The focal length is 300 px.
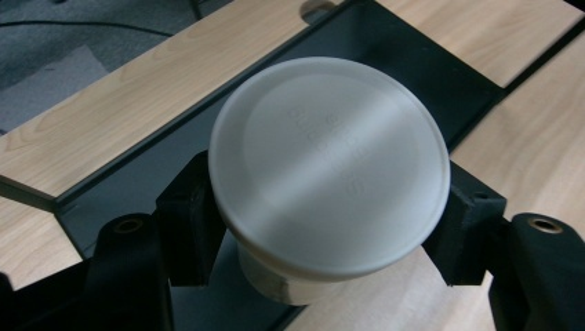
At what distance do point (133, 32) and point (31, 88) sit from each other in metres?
0.557

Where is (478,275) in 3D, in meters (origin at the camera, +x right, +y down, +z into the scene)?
(0.051, 0.030, 0.082)

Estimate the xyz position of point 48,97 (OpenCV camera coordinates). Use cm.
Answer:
(-117.4, -33.1, 143.0)

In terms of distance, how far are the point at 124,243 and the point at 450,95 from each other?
34.9cm

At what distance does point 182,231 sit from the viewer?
76 millimetres

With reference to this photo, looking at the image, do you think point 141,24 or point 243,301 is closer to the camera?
point 243,301

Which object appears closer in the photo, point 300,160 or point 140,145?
point 300,160

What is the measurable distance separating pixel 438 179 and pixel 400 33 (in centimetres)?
34.0

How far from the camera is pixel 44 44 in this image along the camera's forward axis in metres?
1.557

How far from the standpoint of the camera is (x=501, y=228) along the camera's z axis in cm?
7.8

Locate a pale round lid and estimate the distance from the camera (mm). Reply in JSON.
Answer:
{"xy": [329, 166], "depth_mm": 81}

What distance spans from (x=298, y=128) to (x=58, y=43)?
202.5 centimetres

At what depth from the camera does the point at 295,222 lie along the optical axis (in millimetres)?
74

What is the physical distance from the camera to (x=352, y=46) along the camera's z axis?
351mm

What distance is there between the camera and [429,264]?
25.9cm

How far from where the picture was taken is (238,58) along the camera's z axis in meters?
0.357

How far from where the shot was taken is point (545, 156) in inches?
12.16

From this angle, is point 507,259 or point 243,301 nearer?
point 507,259
